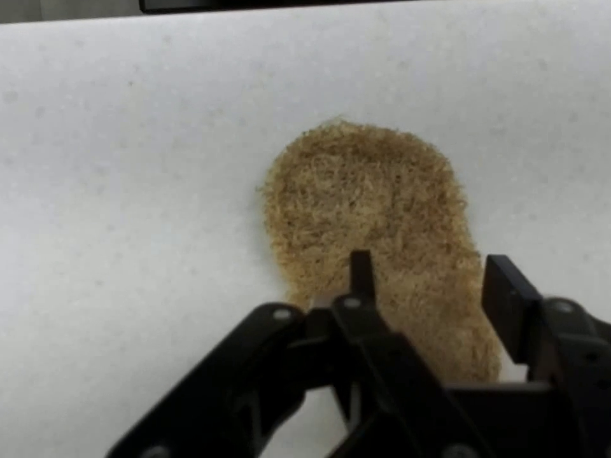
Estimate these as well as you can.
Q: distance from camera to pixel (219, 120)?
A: About 192 mm from the camera.
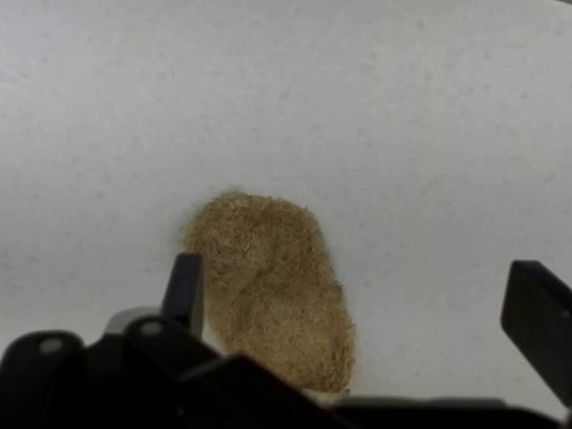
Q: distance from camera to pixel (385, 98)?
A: About 291 mm from the camera.
